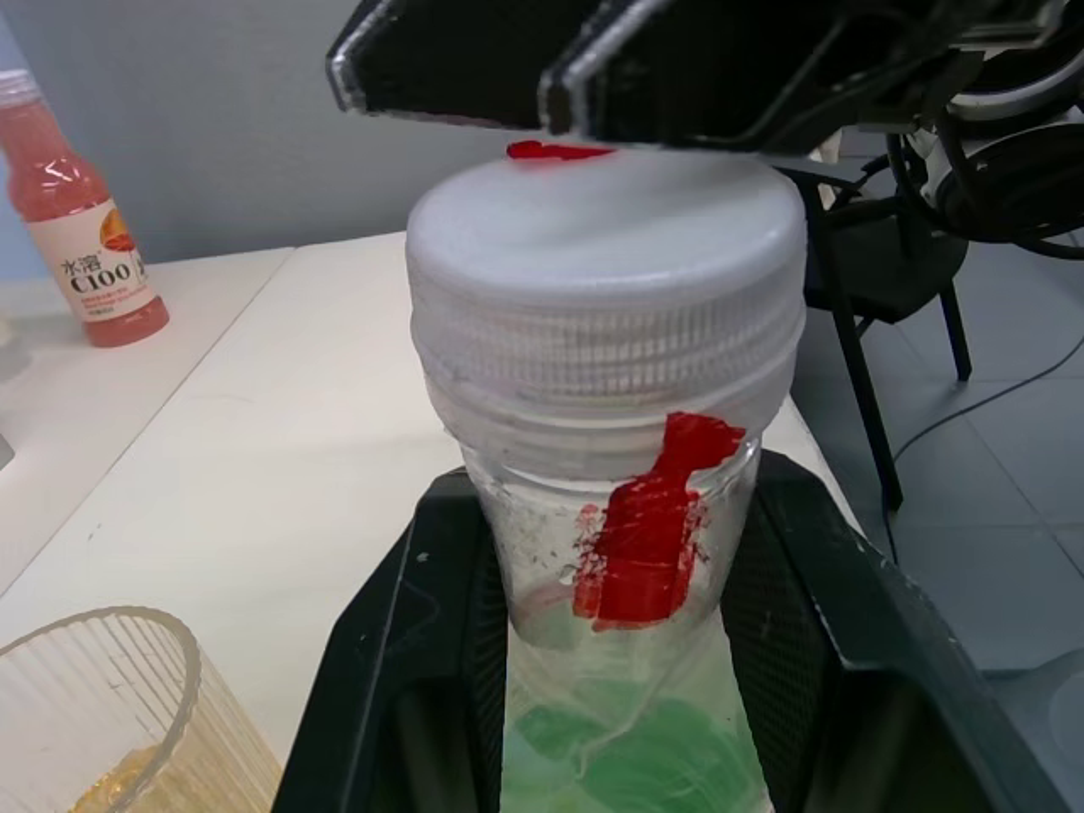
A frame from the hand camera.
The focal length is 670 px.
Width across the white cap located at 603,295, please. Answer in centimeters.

4 cm

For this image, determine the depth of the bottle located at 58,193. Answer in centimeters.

47 cm

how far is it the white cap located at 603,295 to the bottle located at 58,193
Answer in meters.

0.57 m

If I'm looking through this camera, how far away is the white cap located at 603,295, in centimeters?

5 cm

